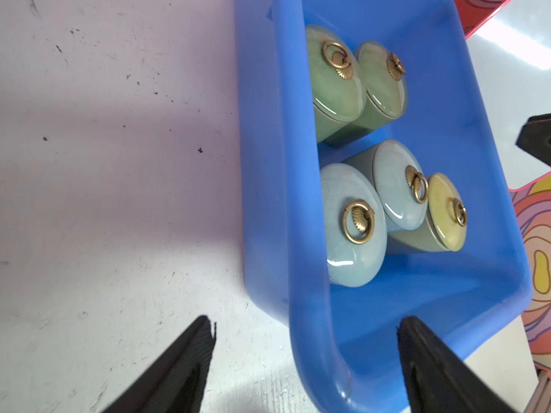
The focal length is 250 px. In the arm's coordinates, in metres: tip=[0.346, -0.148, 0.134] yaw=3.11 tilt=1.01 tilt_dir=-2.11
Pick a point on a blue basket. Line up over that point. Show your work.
Blue basket: pixel (392, 11)
Where the gripper would land: (305, 330)
Error right in the picture ≈ 0.185 m
Error up in the picture ≈ 0.360 m
Picture right, in the arm's axes = (cos(yaw), sin(yaw)) = (cos(3.11), sin(3.11)) = (-1.000, 0.032)
Picture up, in the arm's axes = (-sin(yaw), cos(yaw)) = (-0.032, -1.000)
Move = error right × picture right + error up × picture up = 0.185 × (-1.000, 0.032) + 0.360 × (-0.032, -1.000) = (-0.197, -0.354) m
Target = tip + move = (0.346, -0.148) + (-0.197, -0.354) = (0.149, -0.502) m
Length of the move = √((-0.197)² + (-0.354)²) = 0.405 m
Lined up to begin with (within 0.02 m)? 0.405 ≥ 0.02, so no
